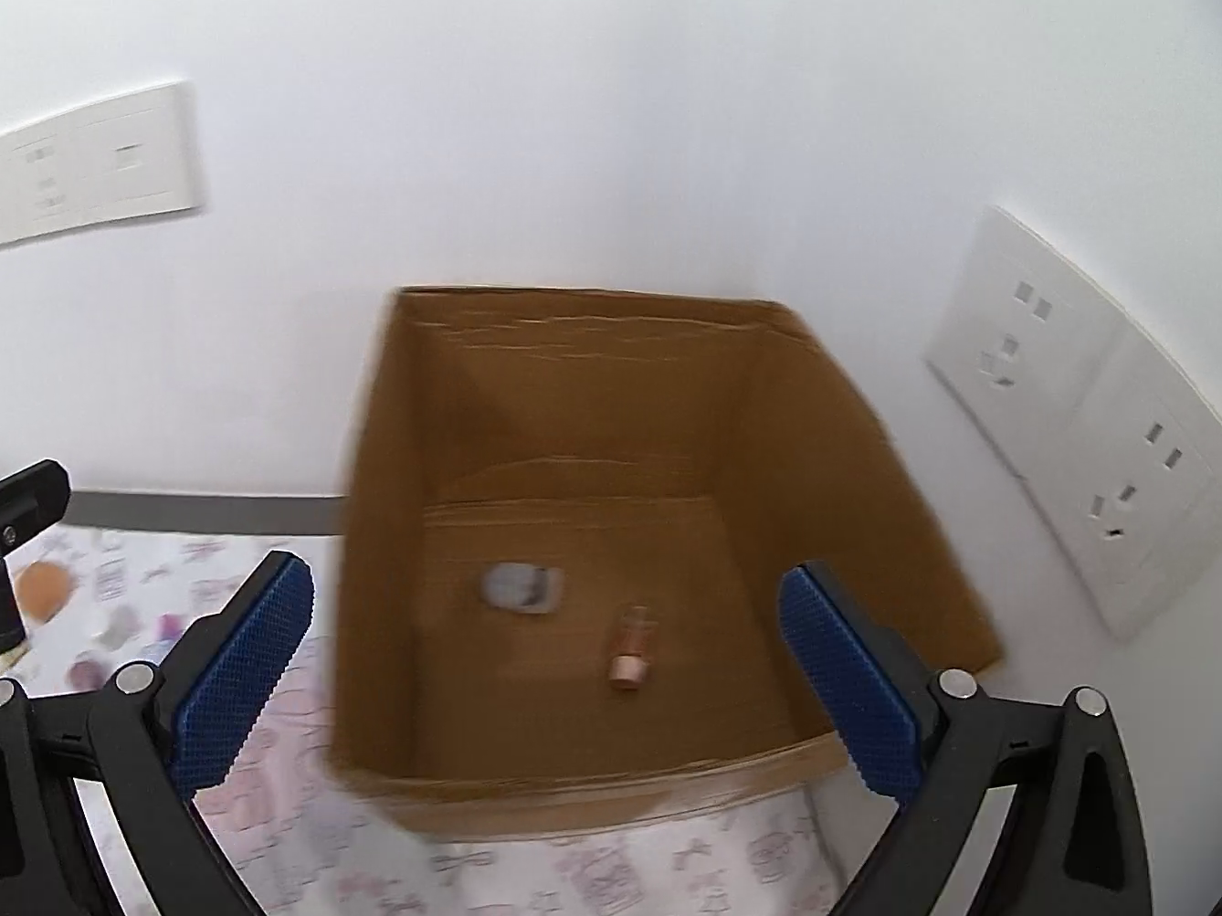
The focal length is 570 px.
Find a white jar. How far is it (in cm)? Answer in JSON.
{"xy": [523, 587], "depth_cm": 38.8}
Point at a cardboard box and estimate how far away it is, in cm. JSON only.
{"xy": [861, 480], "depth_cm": 28.0}
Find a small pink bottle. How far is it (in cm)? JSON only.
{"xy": [630, 649], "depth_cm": 36.4}
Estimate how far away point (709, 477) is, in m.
0.442
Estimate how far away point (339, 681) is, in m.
0.174
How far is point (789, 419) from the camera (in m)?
0.363
